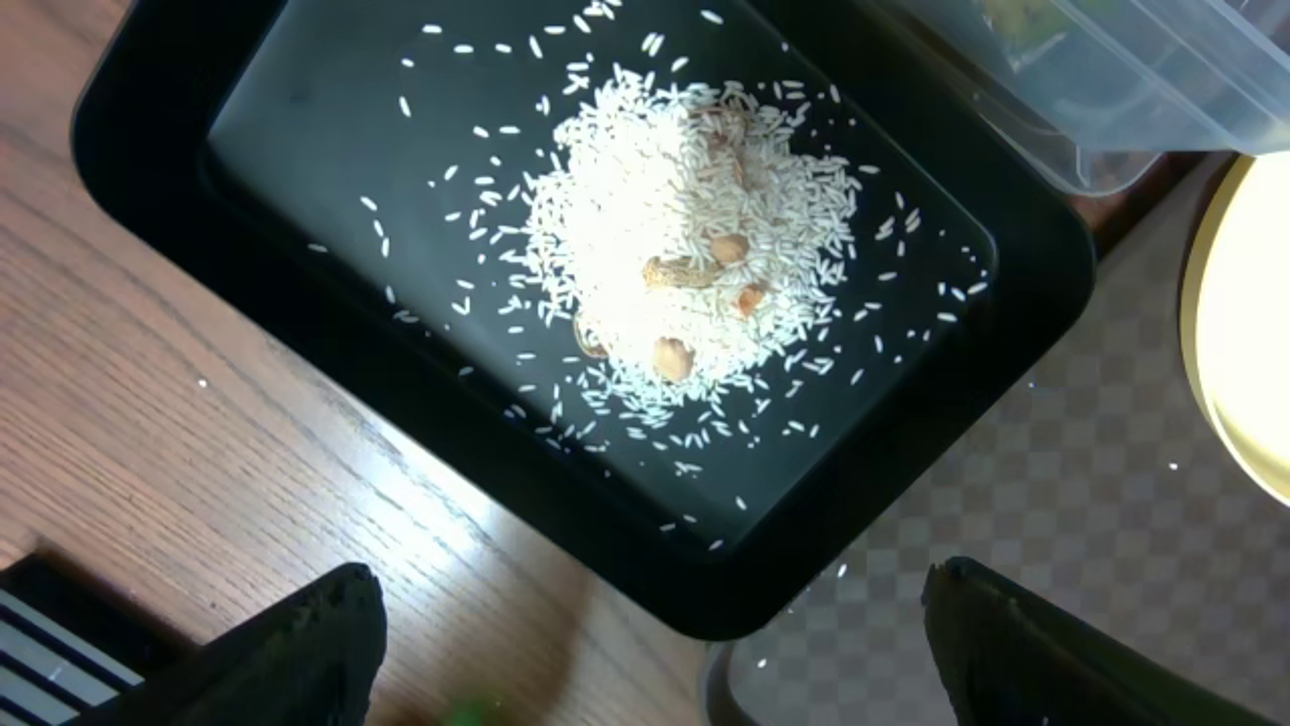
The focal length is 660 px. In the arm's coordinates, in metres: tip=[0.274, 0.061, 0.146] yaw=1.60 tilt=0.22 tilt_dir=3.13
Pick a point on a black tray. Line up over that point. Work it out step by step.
Black tray: pixel (234, 148)
Where the gripper would land: (644, 358)
Offset right in the picture ≈ -0.146 m
Offset up in the picture ≈ 0.073 m
Picture right, in the arm's axes = (cos(yaw), sin(yaw)) = (cos(1.60), sin(1.60)) = (-0.029, 1.000)
Picture up, in the arm's axes = (-sin(yaw), cos(yaw)) = (-1.000, -0.029)
Move = offset right · picture right + offset up · picture up = -0.146 · (-0.029, 1.000) + 0.073 · (-1.000, -0.029) = (-0.069, -0.148) m
Goal = tip + move = (0.274, 0.061) + (-0.069, -0.148) = (0.205, -0.087) m
Length of the move = √((-0.069)² + (-0.148)²) = 0.163 m
Lined up already (within 0.02 m)? 0.163 ≥ 0.02, so no
